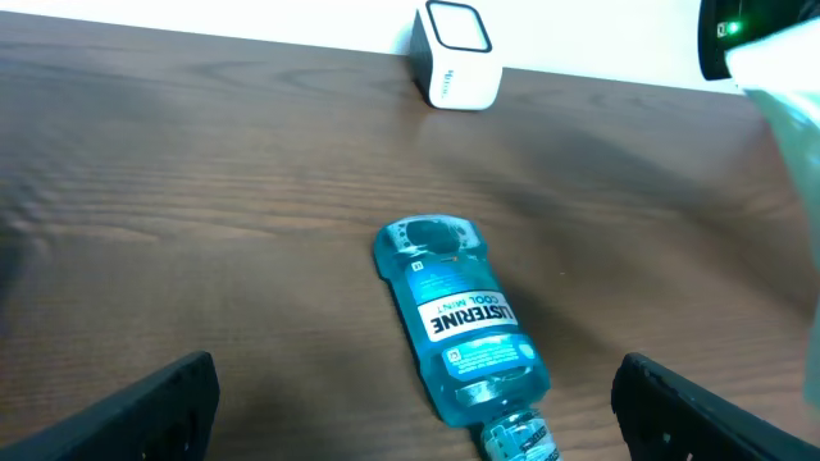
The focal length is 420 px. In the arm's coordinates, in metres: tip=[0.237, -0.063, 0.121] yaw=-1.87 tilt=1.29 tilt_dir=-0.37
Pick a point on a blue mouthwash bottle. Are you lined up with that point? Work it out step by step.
Blue mouthwash bottle: pixel (482, 370)
Going straight down, the gripper lands: below the image
Error right in the image ≈ 0.058 m
Error up in the image ≈ 0.060 m
Image right, in the arm's axes = (cos(yaw), sin(yaw)) = (cos(-1.87), sin(-1.87)) = (-0.295, -0.956)
Image up, in the arm's axes = (-sin(yaw), cos(yaw)) = (0.956, -0.295)
Move = error right × image right + error up × image up = 0.058 × (-0.295, -0.956) + 0.060 × (0.956, -0.295) = (0.040, -0.073) m
New position = tip + move = (0.237, -0.063) + (0.040, -0.073) = (0.277, -0.136) m
Length of the move = √(0.040² + (-0.073)²) = 0.083 m
Lined up (within 0.02 m)? 0.083 ≥ 0.02, so no
